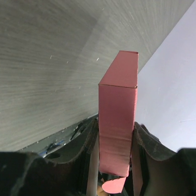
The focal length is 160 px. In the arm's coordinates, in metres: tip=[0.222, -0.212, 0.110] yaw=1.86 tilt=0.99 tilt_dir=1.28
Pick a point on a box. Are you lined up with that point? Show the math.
Box: at (117, 113)
Going straight down, the gripper lands at: (36, 59)
Gap right in the image ~ 0.003 m
Gap up in the image ~ 0.041 m (measured parallel to the ground, though from here the point appears below the landing spot)
Image right, in the arm's axes = (cos(yaw), sin(yaw)) = (cos(1.86), sin(1.86)) = (-0.285, 0.958)
Image up, in the arm's axes = (-sin(yaw), cos(yaw)) = (-0.958, -0.285)
Move = gap right * image right + gap up * image up = 0.003 * (-0.285, 0.958) + 0.041 * (-0.958, -0.285) = (-0.040, -0.009) m
Target = tip + move = (0.222, -0.212) + (-0.040, -0.009) = (0.182, -0.221) m
Length of the move = sqrt((-0.040)**2 + (-0.009)**2) = 0.041 m
Lined up (within 0.02 m)? 0.041 >= 0.02, so no
